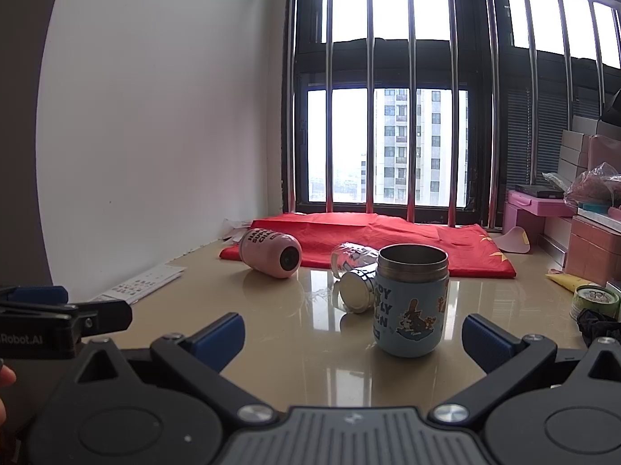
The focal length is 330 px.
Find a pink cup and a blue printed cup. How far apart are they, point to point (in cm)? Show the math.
Pink cup: at (269, 252), depth ≈ 57.8 cm
Blue printed cup: at (411, 273), depth ≈ 32.5 cm
Difference in the image plane ≈ 20.8 cm
Depth difference = 57.8 - 32.5 = 25.3 cm
Total distance = √(difference in the image plane² + depth difference²) = √(20.8² + 25.3²) = 32.8 cm
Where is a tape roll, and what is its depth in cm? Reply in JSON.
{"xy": [598, 299], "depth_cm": 39.6}
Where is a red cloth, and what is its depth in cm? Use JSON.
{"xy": [474, 256], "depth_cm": 72.7}
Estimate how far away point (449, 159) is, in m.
1.017
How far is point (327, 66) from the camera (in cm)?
95.1
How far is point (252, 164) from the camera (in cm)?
106.6
